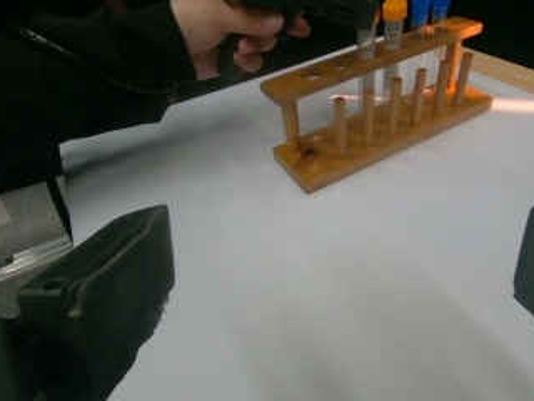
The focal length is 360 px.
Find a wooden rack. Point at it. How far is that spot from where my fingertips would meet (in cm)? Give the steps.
Where the fingertips would meet: pixel (335, 221), depth ≈ 11.2 cm
Wooden rack: pixel (321, 156), depth ≈ 34.4 cm
Ahead = object depth - fingertip depth = 34.4 - 11.2 = 23.2 cm
Right of the fingertips ≈ 0.5 cm
Down from the fingertips ≈ -4.8 cm
Distance = √(ahead² + right² + down²) = √(23.2² + 0.5² + (-4.8)²) = 23.7 cm
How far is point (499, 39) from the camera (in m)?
1.359
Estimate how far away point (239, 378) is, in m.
0.214
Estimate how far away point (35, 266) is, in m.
1.158
